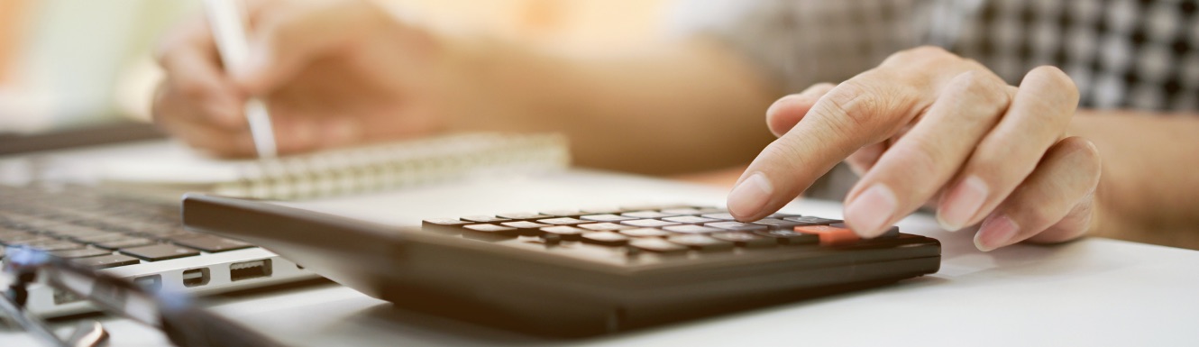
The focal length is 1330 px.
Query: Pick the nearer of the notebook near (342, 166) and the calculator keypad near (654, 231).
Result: the calculator keypad
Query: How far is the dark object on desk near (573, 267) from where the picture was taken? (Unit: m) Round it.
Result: approximately 0.26 m
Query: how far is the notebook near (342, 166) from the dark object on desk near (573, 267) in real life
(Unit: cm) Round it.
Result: approximately 30 cm
